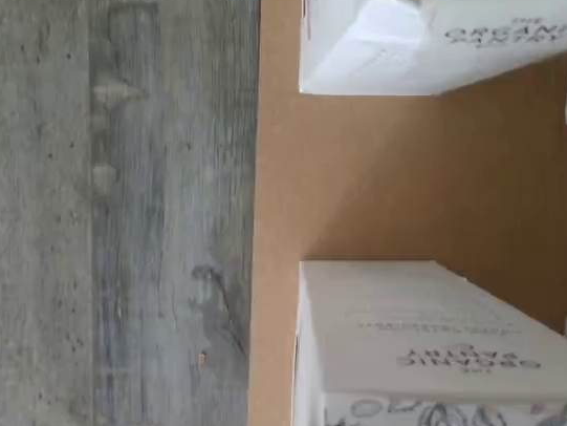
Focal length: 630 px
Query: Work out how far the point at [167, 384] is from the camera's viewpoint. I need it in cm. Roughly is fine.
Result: approx. 37cm
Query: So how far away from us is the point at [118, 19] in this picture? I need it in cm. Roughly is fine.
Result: approx. 35cm
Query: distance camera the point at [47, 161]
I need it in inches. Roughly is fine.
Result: approx. 14in
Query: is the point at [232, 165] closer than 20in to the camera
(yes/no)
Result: yes
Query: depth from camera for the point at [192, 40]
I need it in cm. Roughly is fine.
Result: approx. 36cm
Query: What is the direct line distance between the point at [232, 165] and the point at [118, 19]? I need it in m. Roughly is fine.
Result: approx. 0.10m
